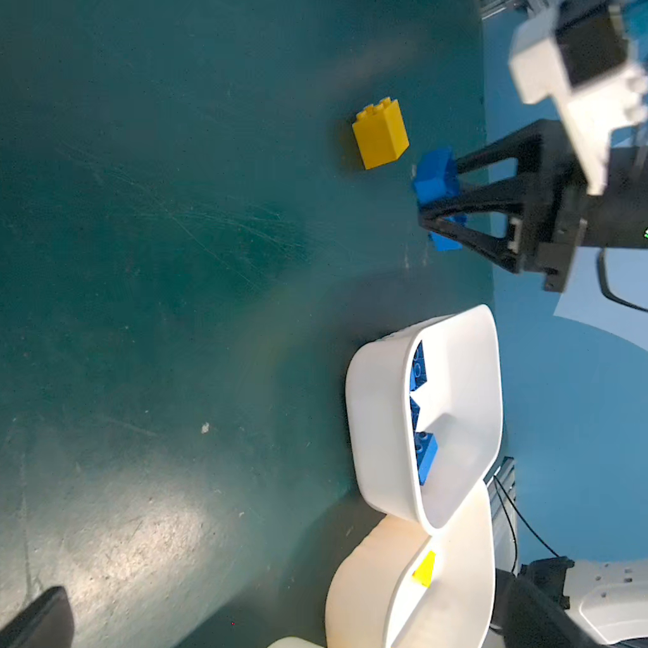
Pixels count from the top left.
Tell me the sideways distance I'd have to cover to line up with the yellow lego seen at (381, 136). 8.5 cm right
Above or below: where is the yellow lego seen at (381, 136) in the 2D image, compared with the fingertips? above
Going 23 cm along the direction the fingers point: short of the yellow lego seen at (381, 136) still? yes
